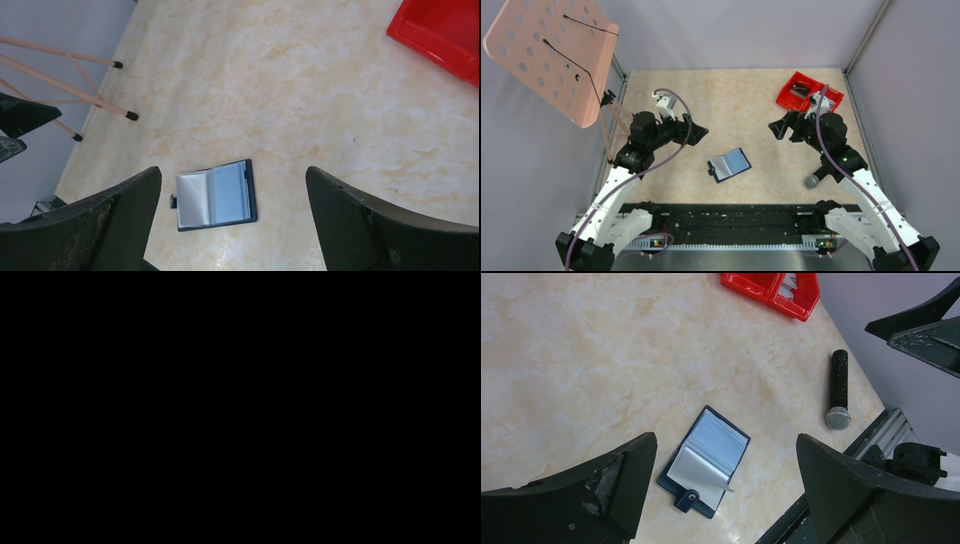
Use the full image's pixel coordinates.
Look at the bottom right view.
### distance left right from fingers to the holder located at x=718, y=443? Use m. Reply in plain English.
About 0.010 meters to the left.

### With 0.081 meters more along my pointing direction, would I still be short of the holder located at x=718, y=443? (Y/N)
Y

